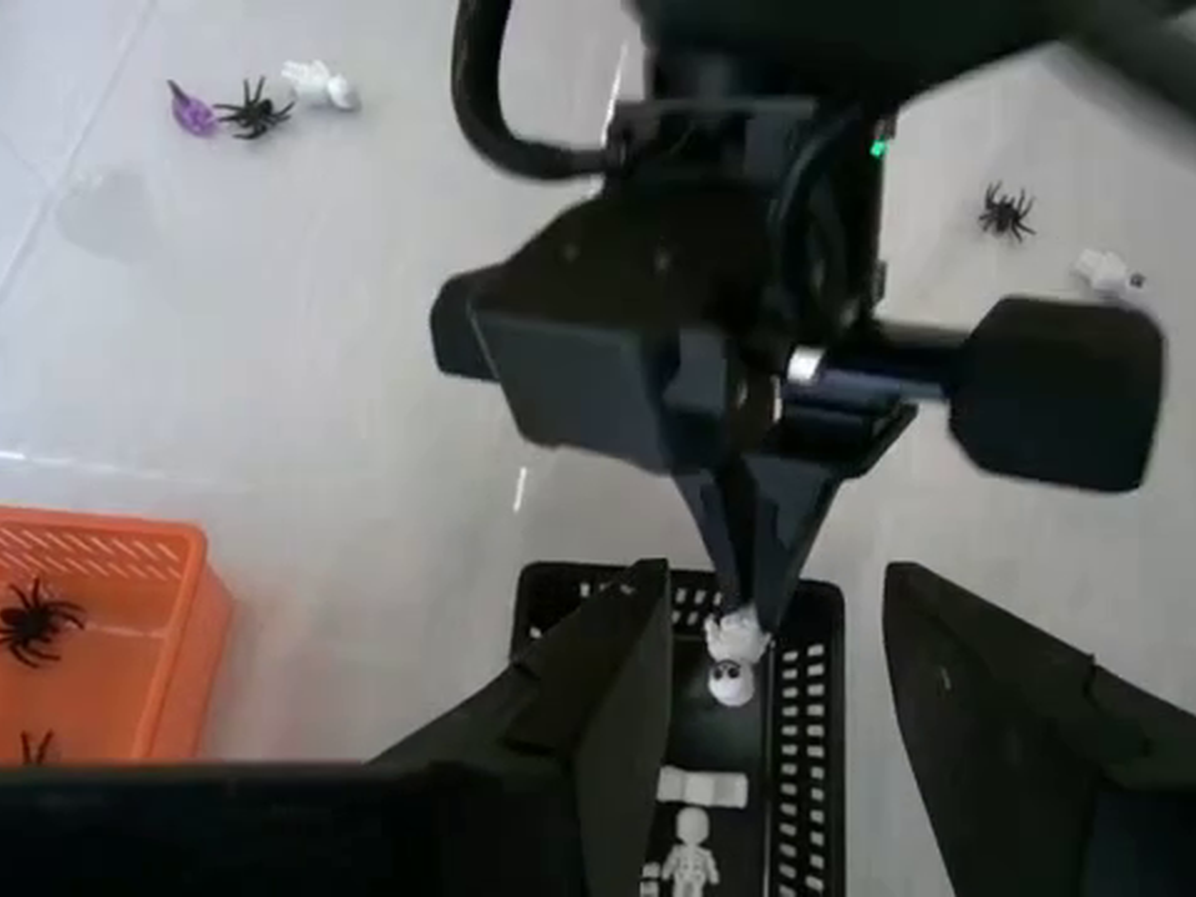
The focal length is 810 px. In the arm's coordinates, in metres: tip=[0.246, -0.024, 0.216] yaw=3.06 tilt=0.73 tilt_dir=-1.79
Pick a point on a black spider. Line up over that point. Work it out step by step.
Black spider: pixel (23, 619)
Spot straight below the gripper: (666, 708)
Gap right in the image ≈ -0.235 m
Gap up in the image ≈ 0.027 m
Image right, in the arm's axes = (cos(yaw), sin(yaw)) = (cos(3.06), sin(3.06)) = (-0.997, 0.082)
Image up, in the arm's axes = (-sin(yaw), cos(yaw)) = (-0.082, -0.997)
Move = gap right × image right + gap up × image up = -0.235 × (-0.997, 0.082) + 0.027 × (-0.082, -0.997) = (0.232, -0.046) m
Target = tip + move = (0.246, -0.024) + (0.232, -0.046) = (0.478, -0.070) m
Length of the move = √(0.232² + (-0.046)²) = 0.237 m
Lined up before moving (within 0.02 m)? 0.237 ≥ 0.02, so no
